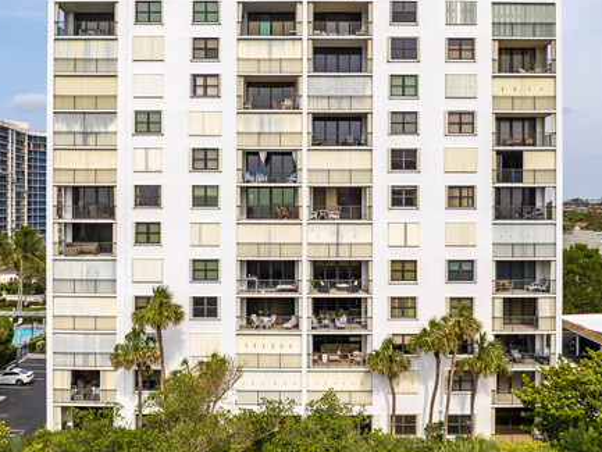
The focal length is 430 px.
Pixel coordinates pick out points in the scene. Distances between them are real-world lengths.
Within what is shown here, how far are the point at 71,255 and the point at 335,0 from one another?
25792 mm

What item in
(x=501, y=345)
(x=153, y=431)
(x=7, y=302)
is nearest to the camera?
(x=153, y=431)

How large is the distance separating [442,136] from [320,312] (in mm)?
15198

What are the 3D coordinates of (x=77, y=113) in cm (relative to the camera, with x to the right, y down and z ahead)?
(-1568, -793, 2944)

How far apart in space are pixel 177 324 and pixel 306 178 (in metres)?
13.4

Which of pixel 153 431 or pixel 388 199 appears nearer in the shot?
pixel 153 431

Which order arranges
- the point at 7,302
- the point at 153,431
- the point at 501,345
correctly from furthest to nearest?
the point at 7,302 > the point at 501,345 > the point at 153,431

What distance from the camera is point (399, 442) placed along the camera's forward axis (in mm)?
21070

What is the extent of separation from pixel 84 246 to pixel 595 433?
3070 centimetres

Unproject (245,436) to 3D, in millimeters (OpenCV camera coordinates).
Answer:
(-2488, 9281, 19434)

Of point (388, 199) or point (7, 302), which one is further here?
point (7, 302)

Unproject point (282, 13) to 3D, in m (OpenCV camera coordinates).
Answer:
(-1.37, -15.92, 31.25)

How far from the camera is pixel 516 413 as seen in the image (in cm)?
3128

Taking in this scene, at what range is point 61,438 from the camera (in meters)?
19.2

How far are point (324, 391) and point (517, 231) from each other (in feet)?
57.4

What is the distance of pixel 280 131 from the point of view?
29.7m

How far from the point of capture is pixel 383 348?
29.0m

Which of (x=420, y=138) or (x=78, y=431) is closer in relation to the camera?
(x=78, y=431)

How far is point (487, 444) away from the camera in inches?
647

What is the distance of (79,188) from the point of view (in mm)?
31474

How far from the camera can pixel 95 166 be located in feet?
97.4

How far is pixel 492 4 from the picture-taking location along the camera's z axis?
2969 cm

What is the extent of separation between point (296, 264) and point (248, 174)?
290 inches
